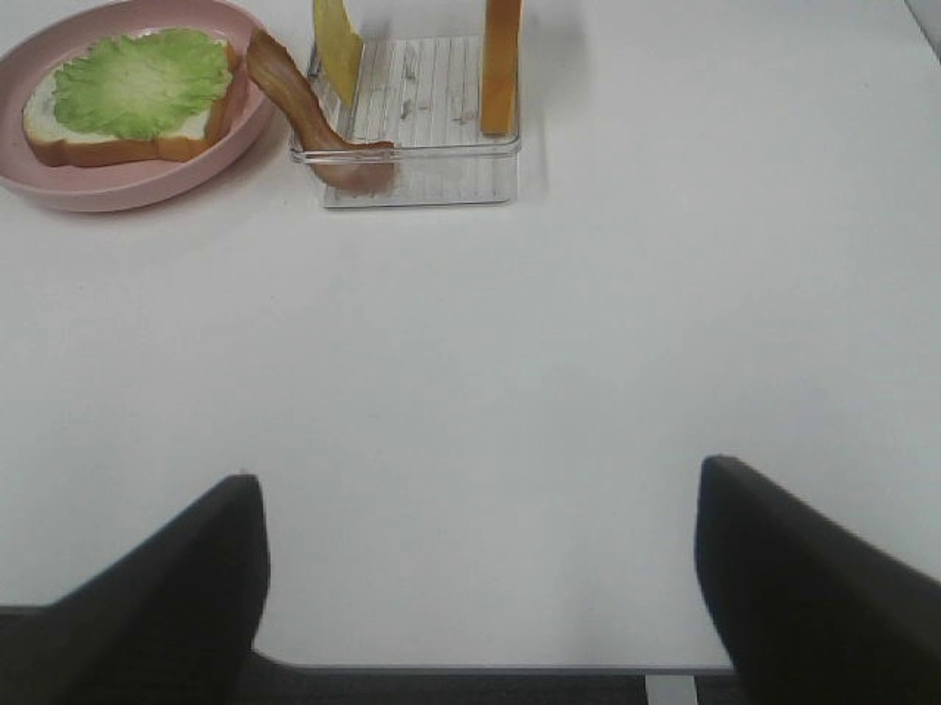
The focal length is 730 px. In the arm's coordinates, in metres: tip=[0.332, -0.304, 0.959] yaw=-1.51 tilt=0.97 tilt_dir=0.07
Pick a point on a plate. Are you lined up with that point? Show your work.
Plate: pixel (119, 187)
Spot straight below the gripper: (464, 704)
Offset right in the picture ≈ -0.198 m
Offset up in the picture ≈ 0.271 m
Picture right, in the arm's axes = (cos(yaw), sin(yaw)) = (cos(-1.51), sin(-1.51)) = (0.061, -0.998)
Picture up, in the arm's axes = (-sin(yaw), cos(yaw)) = (0.998, 0.061)
Move = offset right × picture right + offset up × picture up = -0.198 × (0.061, -0.998) + 0.271 × (0.998, 0.061) = (0.258, 0.214) m
Goal = tip + move = (0.332, -0.304) + (0.258, 0.214) = (0.590, -0.090) m
Distance to move = √(0.258² + 0.214²) = 0.335 m
Lined up (within 0.02 m)? 0.335 ≥ 0.02, so no
